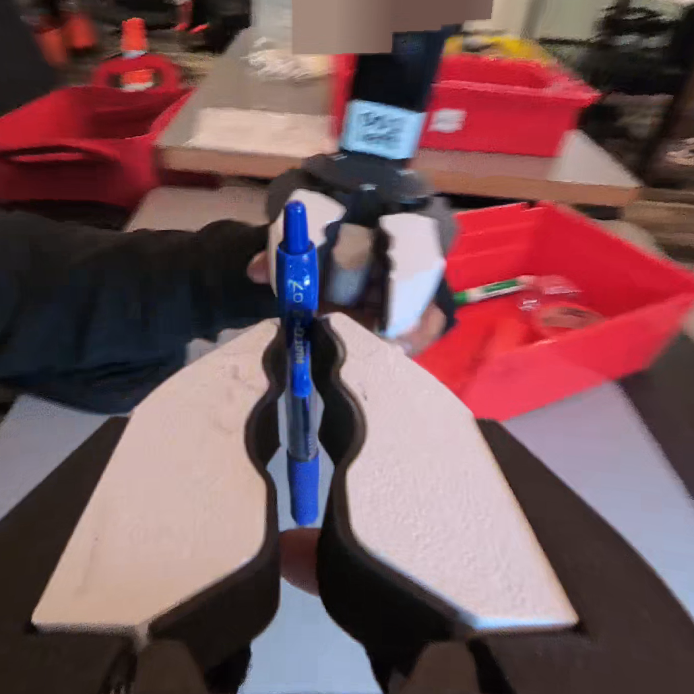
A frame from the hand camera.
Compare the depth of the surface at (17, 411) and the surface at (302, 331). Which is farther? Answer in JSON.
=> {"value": "surface at (17, 411)"}
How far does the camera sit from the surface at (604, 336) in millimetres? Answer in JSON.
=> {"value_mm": 475}
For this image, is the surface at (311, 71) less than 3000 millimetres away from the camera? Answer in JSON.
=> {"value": true}
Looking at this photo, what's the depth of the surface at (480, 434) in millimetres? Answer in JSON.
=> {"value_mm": 93}
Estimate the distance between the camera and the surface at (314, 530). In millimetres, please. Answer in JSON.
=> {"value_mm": 317}
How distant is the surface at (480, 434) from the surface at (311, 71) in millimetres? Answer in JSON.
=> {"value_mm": 1306}
